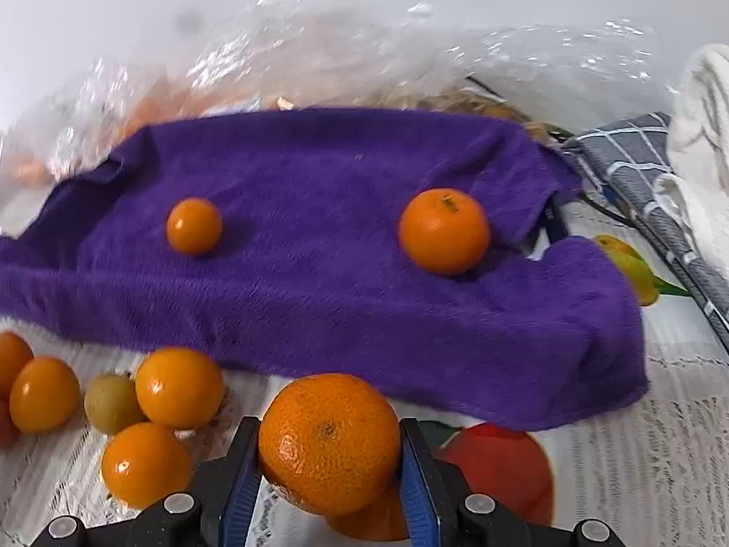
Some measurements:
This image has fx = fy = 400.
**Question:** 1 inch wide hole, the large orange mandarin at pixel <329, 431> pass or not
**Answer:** No

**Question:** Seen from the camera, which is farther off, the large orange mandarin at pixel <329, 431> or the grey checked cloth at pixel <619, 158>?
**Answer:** The grey checked cloth is farther.

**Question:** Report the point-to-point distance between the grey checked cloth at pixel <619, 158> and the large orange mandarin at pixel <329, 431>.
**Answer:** ~10.7 inches

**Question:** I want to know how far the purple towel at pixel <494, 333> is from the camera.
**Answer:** Estimated at 4.9 inches.

